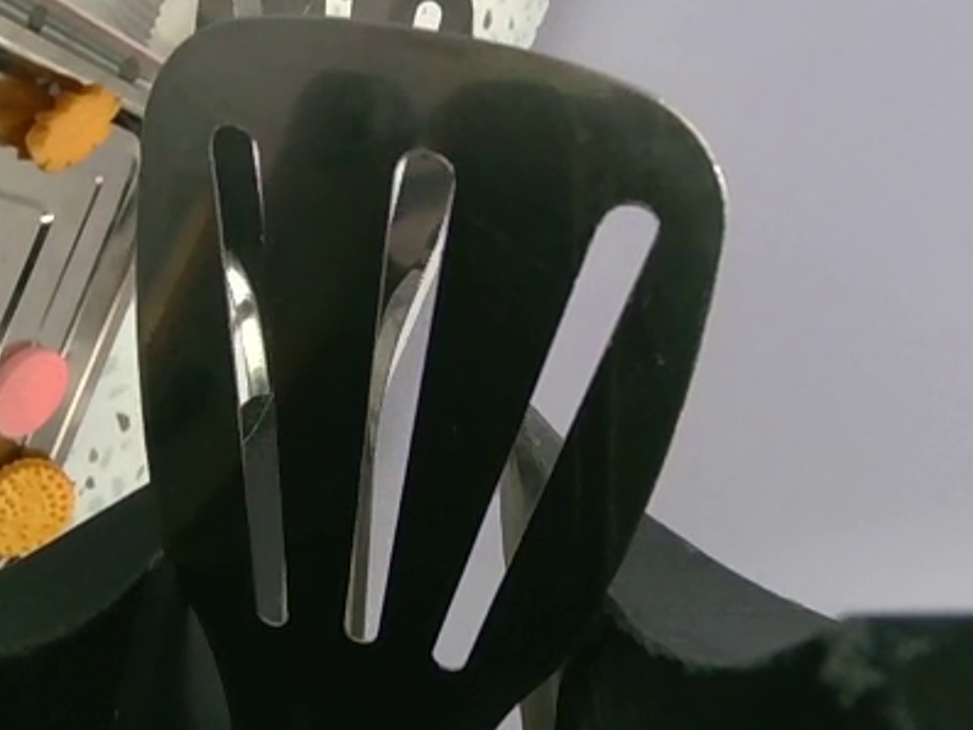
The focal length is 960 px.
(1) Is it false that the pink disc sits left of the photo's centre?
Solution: no
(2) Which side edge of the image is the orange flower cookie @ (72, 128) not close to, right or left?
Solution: right
